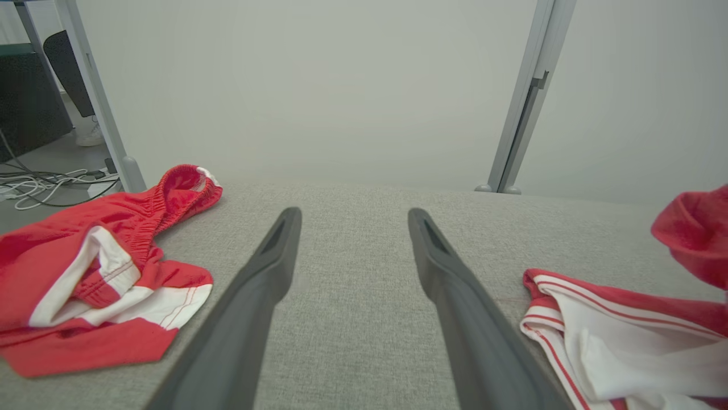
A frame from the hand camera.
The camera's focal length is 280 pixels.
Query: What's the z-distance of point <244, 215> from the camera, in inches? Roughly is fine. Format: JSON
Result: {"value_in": 12}
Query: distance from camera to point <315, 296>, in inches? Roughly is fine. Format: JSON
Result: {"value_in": 8}
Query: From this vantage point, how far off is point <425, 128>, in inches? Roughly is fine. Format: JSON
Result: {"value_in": 25}
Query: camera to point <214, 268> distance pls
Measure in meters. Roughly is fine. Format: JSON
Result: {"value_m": 0.24}
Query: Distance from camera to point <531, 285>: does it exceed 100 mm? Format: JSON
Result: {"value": true}
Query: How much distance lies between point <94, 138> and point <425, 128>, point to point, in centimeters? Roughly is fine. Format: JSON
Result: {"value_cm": 160}
